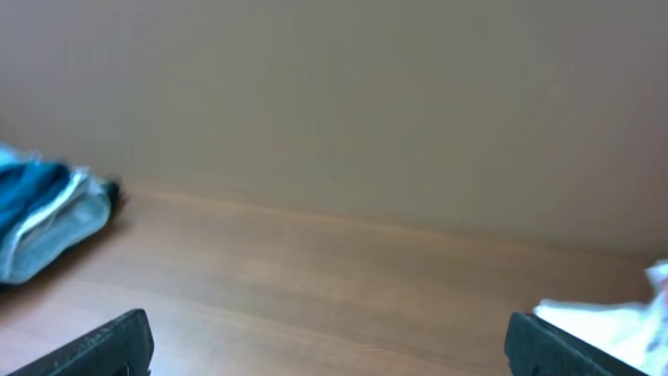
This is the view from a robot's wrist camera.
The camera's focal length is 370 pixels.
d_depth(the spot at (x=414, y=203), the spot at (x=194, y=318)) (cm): 11.9
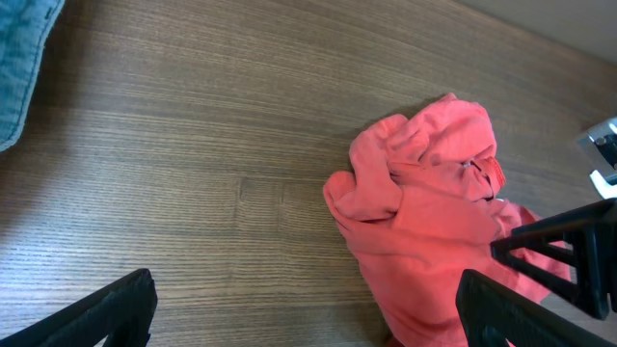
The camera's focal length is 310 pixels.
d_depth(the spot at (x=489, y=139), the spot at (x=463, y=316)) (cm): 23.4
